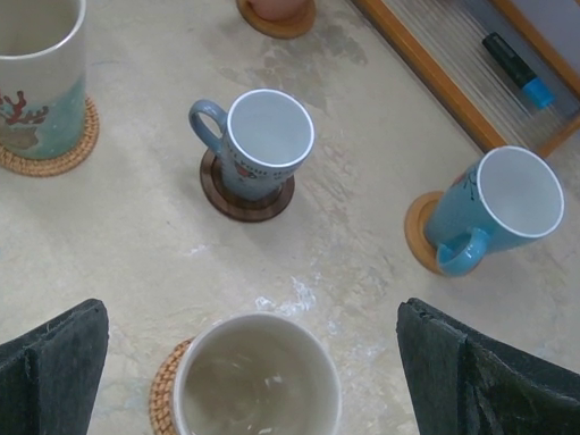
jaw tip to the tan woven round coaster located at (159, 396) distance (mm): 261
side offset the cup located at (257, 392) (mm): 1 right
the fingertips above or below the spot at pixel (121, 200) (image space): below
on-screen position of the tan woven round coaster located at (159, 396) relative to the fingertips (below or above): below
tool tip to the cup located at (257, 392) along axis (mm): 77
